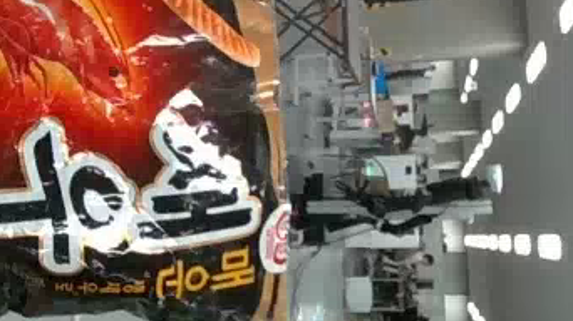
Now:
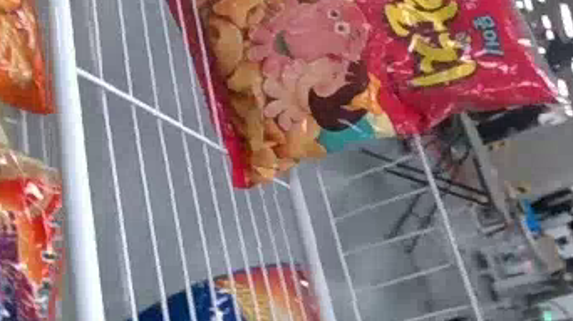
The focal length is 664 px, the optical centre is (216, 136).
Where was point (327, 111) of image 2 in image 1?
out of view
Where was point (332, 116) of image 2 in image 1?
out of view
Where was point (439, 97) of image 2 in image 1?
out of view
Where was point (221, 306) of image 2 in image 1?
out of view
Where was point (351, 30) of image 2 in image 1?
out of view
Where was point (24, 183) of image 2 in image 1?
out of view
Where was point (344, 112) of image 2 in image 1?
out of view
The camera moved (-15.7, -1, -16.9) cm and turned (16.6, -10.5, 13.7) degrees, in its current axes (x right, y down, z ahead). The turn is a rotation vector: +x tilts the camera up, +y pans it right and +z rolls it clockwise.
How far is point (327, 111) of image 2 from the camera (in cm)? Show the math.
Same point in image 1: out of view, so can't triangulate
Depth ≈ 42.1 cm
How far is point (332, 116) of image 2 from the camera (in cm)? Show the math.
Same point in image 1: out of view, so can't triangulate
Depth ≈ 42.0 cm
